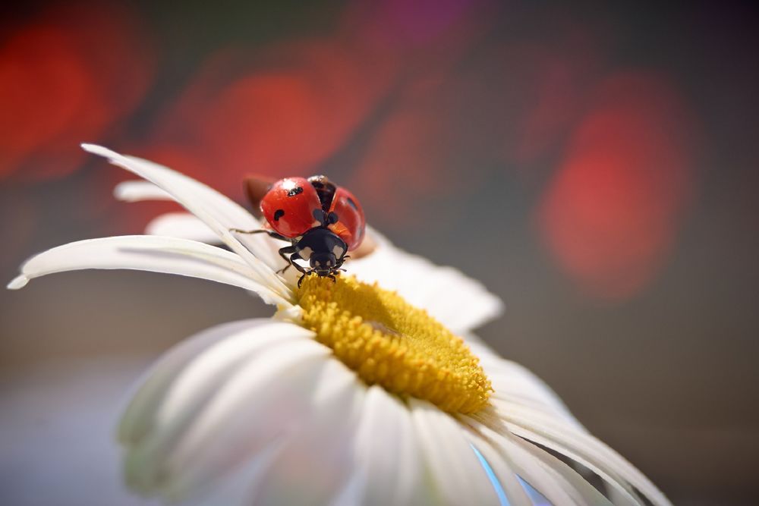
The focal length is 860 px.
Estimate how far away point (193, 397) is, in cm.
4.3
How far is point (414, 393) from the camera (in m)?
0.05
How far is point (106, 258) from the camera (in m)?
0.05
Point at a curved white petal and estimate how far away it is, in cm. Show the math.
Pixel: (146, 260)
Edges: (30, 258), (290, 303)
Apparent size = √((290 - 30)² + (303 - 258)²) = 264 px
Real size ≈ 1.6 cm
Distance from the camera = focal length × real size / apparent size = 860 × 1.6 / 264 = 5.2 cm
